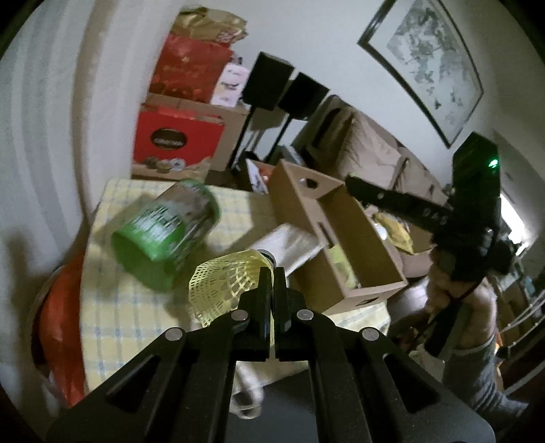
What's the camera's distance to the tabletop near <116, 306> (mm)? 205 mm
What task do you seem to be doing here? I seem to be picking up or moving a pale yellow, see-through mesh object over a table.
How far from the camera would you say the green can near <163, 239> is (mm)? 213 mm
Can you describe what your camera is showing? Black gripper fingers are at a pale yellow mesh object above a checked surface with a green cylinder and an open cardboard box, with more boxes, a framed picture and a person's arm holding black equipment around it.
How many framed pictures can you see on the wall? I can see one framed picture on the wall.
